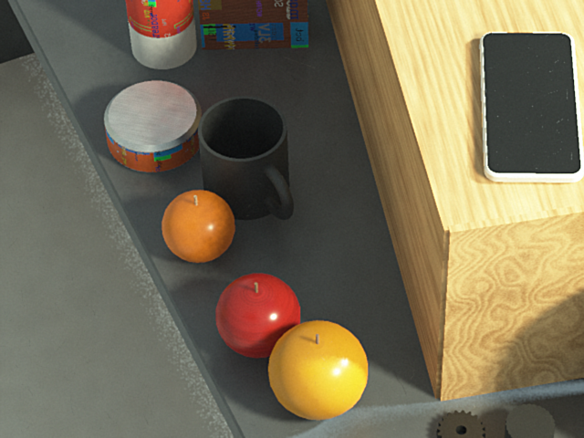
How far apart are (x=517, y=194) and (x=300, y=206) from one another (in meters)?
0.312

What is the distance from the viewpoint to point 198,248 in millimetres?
1546

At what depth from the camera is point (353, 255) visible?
62.23 inches

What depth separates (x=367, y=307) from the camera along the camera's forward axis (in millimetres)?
1546

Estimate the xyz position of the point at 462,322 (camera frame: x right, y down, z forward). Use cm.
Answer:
(12.7, 7.7, 140.9)

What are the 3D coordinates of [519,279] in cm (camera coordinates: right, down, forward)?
(16.6, 4.4, 138.1)

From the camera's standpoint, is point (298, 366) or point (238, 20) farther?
point (238, 20)

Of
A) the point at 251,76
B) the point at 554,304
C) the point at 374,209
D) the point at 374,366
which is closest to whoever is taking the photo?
the point at 554,304

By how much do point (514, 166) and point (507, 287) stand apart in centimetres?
9.4

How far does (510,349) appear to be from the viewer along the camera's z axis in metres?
1.447

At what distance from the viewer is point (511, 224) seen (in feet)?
4.362

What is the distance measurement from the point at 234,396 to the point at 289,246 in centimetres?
15.8

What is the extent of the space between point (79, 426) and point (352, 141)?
832mm

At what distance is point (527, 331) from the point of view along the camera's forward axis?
1.433 meters

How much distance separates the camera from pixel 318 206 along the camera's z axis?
5.303ft

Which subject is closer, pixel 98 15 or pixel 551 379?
pixel 551 379

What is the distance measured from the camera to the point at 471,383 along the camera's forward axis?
1.473 meters
